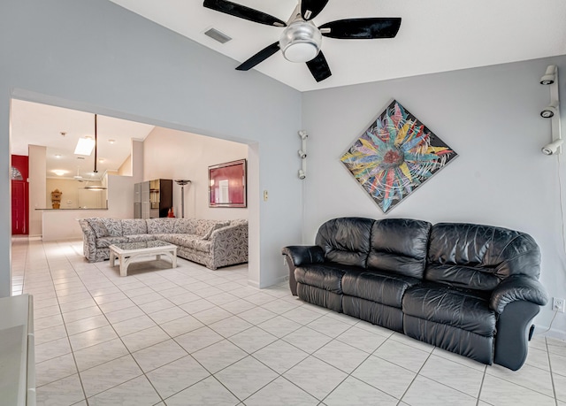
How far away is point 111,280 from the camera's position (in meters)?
4.22

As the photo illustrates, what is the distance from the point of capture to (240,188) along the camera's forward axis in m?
5.66

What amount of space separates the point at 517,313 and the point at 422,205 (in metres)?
1.53

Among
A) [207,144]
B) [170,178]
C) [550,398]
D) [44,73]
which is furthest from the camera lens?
[170,178]

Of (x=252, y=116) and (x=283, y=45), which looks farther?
(x=252, y=116)

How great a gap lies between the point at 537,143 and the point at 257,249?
332cm

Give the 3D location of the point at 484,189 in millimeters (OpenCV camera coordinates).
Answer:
(2151, -142, 2871)

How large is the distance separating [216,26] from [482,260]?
3444mm

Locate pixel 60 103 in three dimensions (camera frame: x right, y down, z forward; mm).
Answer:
(-1862, -829, 2248)

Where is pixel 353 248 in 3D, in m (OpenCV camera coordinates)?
(0.89, 0.57, 3.39)

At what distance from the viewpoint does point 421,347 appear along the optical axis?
2326 millimetres

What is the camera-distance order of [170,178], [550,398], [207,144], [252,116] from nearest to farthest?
[550,398] < [252,116] < [207,144] < [170,178]

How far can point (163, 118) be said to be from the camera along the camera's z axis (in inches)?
107

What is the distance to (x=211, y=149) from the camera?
21.7 feet

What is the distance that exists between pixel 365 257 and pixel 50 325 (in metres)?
3.43

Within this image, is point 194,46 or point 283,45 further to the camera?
point 194,46

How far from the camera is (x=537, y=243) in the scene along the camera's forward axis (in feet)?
8.44

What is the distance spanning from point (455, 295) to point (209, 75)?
3.35 m

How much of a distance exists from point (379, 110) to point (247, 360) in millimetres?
3294

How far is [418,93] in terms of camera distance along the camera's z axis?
10.8 feet

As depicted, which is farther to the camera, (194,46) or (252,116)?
(252,116)

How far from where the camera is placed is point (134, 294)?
3.58 meters

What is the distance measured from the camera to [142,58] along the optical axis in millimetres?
2580
